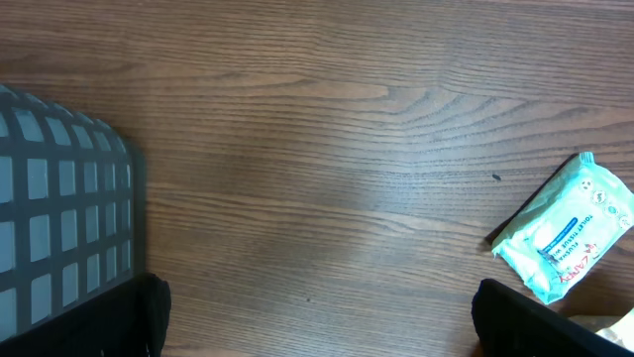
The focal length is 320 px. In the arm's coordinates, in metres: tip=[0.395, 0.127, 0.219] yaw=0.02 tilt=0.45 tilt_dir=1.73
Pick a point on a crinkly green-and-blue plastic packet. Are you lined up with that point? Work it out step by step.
Crinkly green-and-blue plastic packet: pixel (560, 234)
Going straight down, the gripper lands at: (331, 211)
Error right in the picture ≈ 0.200 m
Error up in the picture ≈ -0.013 m
Picture right, in the arm's axes = (cos(yaw), sin(yaw)) = (cos(0.02), sin(0.02)) = (1.000, 0.020)
Picture up, in the arm's axes = (-sin(yaw), cos(yaw)) = (-0.020, 1.000)
Move = error right × picture right + error up × picture up = 0.200 × (1.000, 0.020) + (-0.013) × (-0.020, 1.000) = (0.200, -0.009) m
Target = tip + move = (0.395, 0.127) + (0.200, -0.009) = (0.595, 0.118) m
Distance to move = √(0.200² + (-0.009)²) = 0.200 m
Lined up (within 0.02 m)? 0.200 ≥ 0.02, so no
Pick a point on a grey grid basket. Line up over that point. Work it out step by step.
Grey grid basket: pixel (69, 163)
Going straight down, the gripper lands at: (331, 211)
Error right in the picture ≈ -0.174 m
Error up in the picture ≈ 0.042 m
Picture right, in the arm's axes = (cos(yaw), sin(yaw)) = (cos(0.02), sin(0.02)) = (1.000, 0.020)
Picture up, in the arm's axes = (-sin(yaw), cos(yaw)) = (-0.020, 1.000)
Move = error right × picture right + error up × picture up = -0.174 × (1.000, 0.020) + 0.042 × (-0.020, 1.000) = (-0.175, 0.039) m
Target = tip + move = (0.395, 0.127) + (-0.175, 0.039) = (0.220, 0.166) m
Distance to move = √((-0.175)² + 0.039²) = 0.179 m
Lined up already (within 0.02 m)? 0.179 ≥ 0.02, so no
